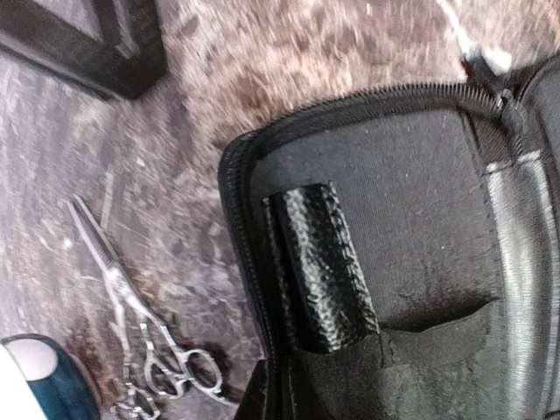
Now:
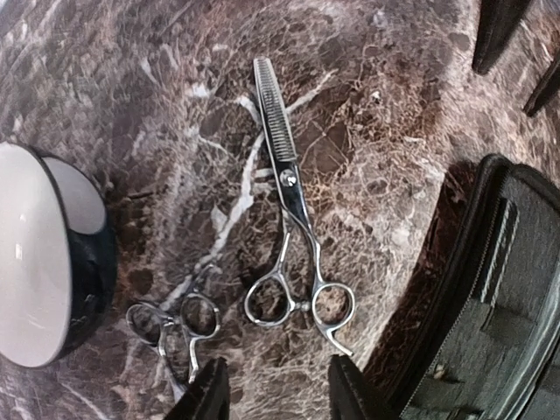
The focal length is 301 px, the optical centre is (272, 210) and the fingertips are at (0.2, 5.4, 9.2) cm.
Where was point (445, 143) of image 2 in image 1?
[210, 152]
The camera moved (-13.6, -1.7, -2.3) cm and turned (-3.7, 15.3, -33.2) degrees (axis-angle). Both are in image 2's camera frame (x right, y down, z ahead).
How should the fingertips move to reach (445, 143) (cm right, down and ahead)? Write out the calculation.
Match in image 1: (210, 152)
Lens distortion: too large to triangulate
Estimated depth: about 14.6 cm
Right of the camera: about 9.7 cm
Down from the camera: about -3.8 cm
From the fingertips = (right, down, depth) - fingertips = (9.7, -3.8, 14.6) - (0.2, 5.4, 9.2) = (9.5, -9.2, 5.4) cm
Between the fingers? no
